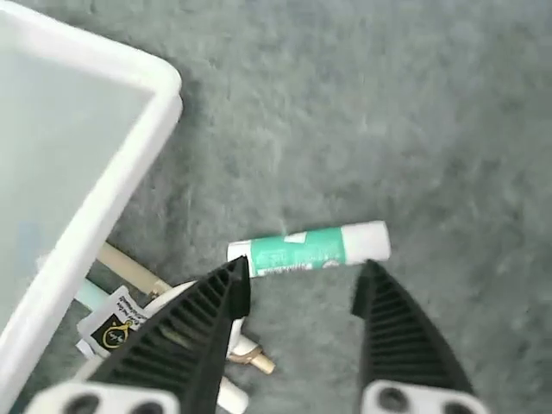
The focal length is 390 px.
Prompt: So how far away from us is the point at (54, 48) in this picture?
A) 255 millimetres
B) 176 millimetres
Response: A)

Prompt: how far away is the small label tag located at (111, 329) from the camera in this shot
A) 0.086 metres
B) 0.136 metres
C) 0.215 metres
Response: C)

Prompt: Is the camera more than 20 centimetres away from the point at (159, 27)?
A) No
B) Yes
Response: B)

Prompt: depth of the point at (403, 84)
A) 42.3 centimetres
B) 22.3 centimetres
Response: B)

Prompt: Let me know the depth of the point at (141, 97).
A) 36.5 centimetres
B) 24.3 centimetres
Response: B)

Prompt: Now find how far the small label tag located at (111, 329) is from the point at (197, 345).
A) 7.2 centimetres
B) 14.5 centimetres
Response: B)

